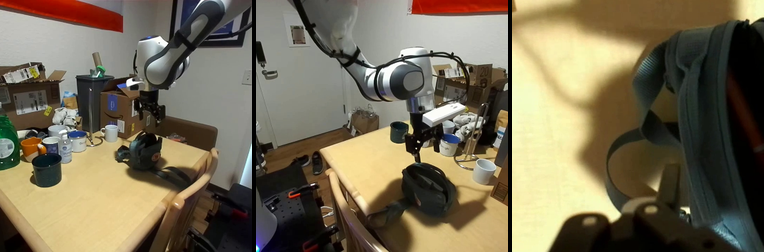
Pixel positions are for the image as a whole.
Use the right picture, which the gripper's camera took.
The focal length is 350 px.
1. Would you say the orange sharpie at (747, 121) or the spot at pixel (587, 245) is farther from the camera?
The orange sharpie at (747, 121)
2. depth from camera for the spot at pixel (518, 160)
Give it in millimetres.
Approx. 428 mm
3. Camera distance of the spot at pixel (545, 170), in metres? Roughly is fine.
Approx. 0.42 m
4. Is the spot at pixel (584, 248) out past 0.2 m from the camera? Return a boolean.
False
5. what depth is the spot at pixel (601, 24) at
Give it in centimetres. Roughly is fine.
Approx. 40 cm
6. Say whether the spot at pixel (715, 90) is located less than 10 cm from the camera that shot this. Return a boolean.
False
